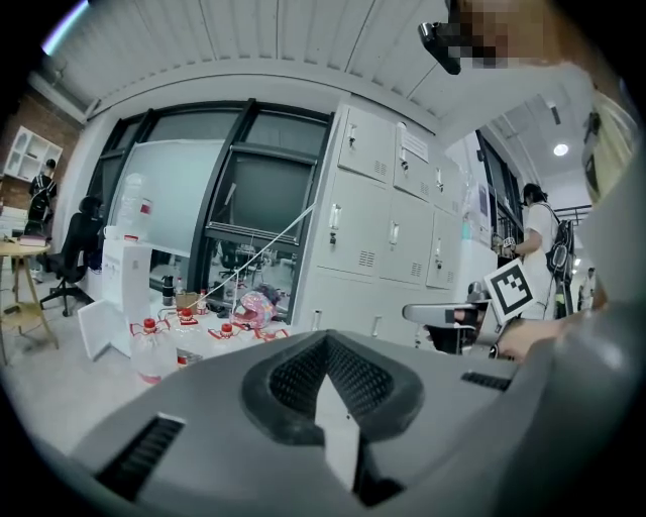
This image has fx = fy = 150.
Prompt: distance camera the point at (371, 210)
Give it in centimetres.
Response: approx. 65.9 cm

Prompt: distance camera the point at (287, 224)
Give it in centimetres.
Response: approx. 136.6 cm

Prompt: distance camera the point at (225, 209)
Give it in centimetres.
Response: approx. 129.5 cm

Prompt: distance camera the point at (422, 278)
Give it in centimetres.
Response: approx. 71.8 cm

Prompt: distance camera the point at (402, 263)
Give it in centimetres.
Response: approx. 69.2 cm

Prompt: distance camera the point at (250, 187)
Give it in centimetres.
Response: approx. 132.8 cm

